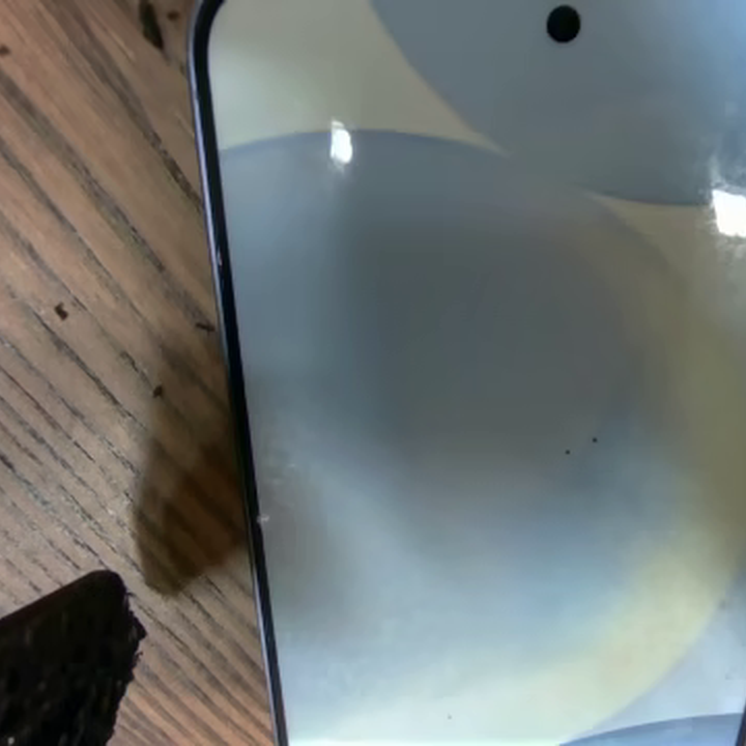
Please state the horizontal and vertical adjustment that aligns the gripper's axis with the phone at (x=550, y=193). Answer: Right by 1.1 centimetres / up by 5.7 centimetres
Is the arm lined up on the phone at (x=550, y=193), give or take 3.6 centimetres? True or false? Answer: False
